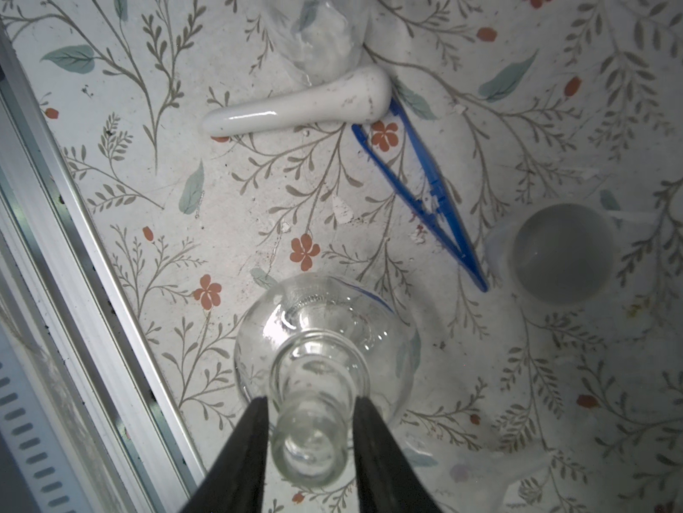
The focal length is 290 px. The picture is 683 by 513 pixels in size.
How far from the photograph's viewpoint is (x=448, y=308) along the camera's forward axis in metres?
0.171

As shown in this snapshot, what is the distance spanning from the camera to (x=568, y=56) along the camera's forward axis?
0.155 metres

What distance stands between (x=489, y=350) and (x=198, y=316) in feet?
0.566

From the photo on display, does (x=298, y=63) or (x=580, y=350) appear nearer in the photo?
(x=298, y=63)

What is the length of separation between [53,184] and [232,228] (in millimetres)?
119

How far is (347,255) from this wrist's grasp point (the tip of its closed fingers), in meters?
0.088

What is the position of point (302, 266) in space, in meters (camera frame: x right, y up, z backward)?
(-0.024, -0.005, -0.167)

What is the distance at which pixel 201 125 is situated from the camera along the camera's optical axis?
6.13 inches

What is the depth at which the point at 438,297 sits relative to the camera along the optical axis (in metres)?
0.170

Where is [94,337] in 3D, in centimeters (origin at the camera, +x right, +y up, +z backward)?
(-16.3, -5.0, -17.3)

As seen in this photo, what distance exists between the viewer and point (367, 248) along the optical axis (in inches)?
6.54

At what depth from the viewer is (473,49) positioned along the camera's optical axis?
154 mm

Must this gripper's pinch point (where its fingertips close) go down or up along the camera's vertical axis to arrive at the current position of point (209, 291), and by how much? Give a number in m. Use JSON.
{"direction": "up", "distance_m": 0.028}

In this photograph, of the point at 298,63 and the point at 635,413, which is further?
the point at 635,413

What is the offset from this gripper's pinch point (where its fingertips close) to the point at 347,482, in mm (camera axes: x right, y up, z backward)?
(14, -83, -89)

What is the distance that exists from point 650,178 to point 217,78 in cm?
23.3

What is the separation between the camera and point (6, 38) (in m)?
0.147

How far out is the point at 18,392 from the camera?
175 mm

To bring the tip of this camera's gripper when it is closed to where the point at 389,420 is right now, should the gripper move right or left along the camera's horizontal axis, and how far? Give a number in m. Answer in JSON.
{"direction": "right", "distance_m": 0.033}

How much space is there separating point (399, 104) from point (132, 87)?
152 millimetres

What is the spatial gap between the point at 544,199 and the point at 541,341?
73mm

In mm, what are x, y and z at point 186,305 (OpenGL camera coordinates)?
(-97, -28, -169)

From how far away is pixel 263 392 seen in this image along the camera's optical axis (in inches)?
3.99

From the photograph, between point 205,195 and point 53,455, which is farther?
point 53,455

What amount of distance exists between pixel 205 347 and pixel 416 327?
0.129 metres
